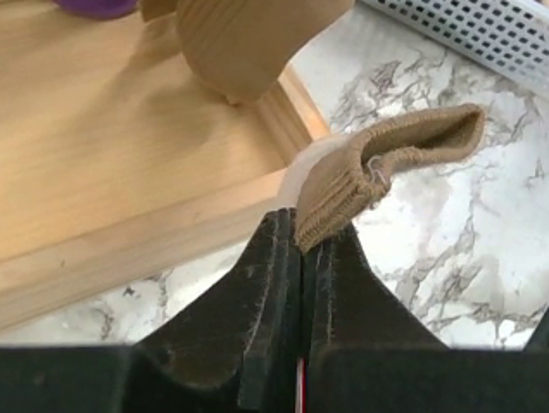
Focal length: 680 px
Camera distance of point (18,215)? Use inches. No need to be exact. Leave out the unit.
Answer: 16
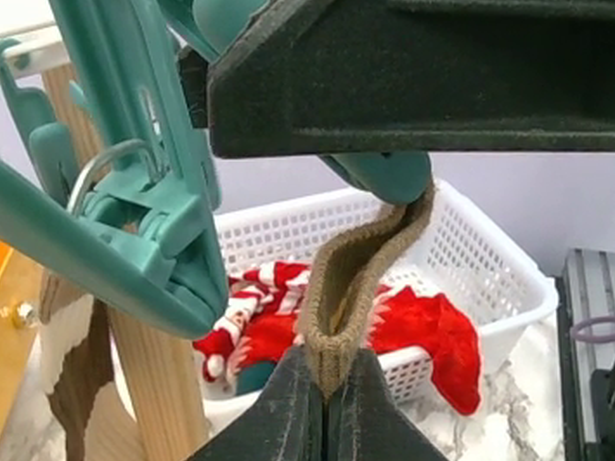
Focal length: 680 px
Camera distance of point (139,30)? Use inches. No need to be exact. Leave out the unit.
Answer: 4
